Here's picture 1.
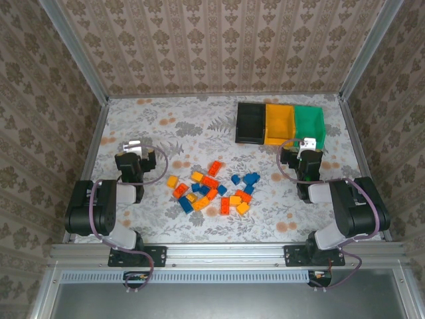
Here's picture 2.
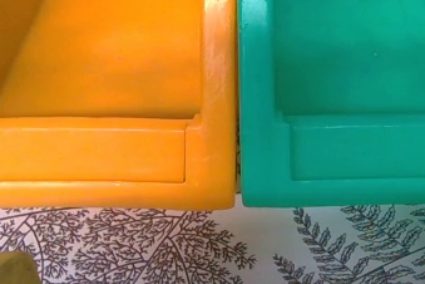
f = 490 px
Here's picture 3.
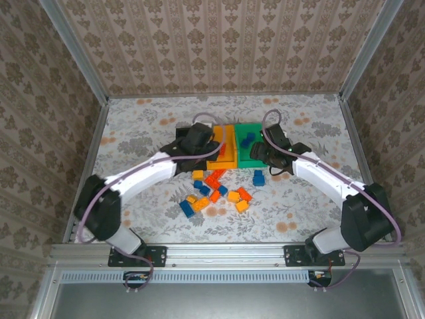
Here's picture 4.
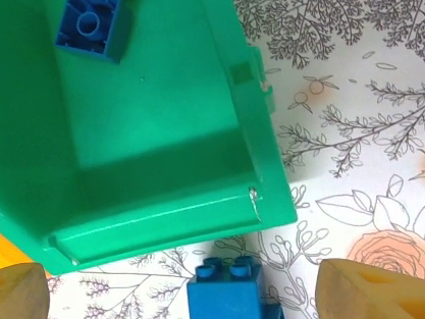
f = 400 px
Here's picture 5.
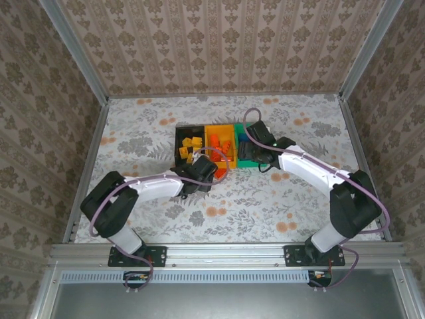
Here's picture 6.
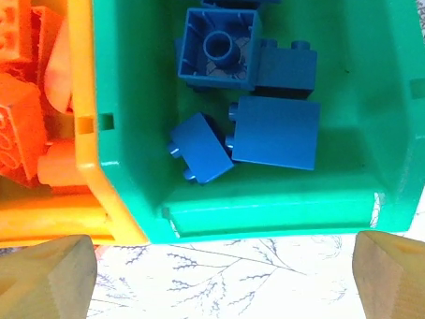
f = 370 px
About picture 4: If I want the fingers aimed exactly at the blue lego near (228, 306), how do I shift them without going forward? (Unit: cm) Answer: 2.1 centimetres to the right and 7.0 centimetres down
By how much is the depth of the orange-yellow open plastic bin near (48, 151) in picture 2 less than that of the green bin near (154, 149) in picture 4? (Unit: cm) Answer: 6.7 centimetres
